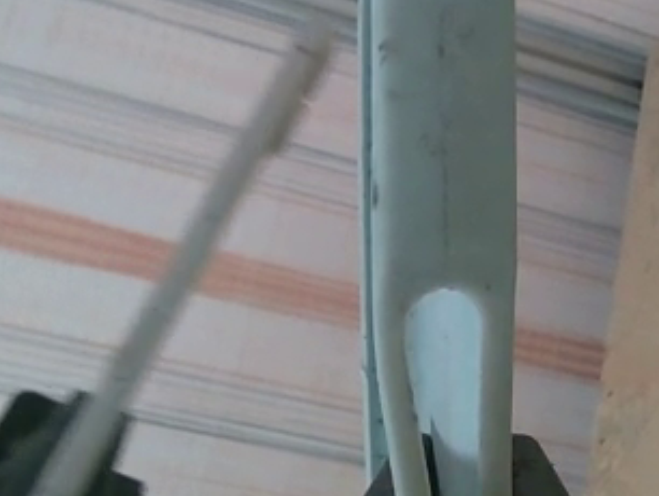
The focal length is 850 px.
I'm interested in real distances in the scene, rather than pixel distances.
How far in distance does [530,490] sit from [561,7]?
665mm

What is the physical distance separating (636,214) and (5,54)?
0.51 metres

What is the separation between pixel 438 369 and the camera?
6.9 centimetres

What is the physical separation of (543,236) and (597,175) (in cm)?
7.8

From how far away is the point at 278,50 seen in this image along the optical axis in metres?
0.72

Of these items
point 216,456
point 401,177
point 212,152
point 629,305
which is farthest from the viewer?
point 212,152

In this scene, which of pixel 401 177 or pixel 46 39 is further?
pixel 46 39

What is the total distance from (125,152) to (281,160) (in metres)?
0.12

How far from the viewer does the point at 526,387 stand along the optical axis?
70.7 centimetres

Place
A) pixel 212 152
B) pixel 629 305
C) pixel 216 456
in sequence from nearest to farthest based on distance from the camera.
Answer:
1. pixel 629 305
2. pixel 216 456
3. pixel 212 152

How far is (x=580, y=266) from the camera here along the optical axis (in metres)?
0.73

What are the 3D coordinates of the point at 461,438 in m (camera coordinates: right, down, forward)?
(0.011, 0.015, 0.068)

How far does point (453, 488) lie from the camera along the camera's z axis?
6.9 centimetres

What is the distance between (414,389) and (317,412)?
628 mm

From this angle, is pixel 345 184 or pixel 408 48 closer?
pixel 408 48

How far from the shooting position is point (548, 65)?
0.73 m

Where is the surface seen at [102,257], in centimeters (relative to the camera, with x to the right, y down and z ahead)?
(-17.2, 0.6, 68.7)

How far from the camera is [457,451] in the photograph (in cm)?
6.9

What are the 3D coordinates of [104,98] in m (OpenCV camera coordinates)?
(-0.177, -0.120, 0.704)

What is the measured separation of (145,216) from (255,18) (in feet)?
0.62

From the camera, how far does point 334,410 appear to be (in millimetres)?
688

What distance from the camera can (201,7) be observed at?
723mm

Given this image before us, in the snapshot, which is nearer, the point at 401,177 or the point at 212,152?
the point at 401,177
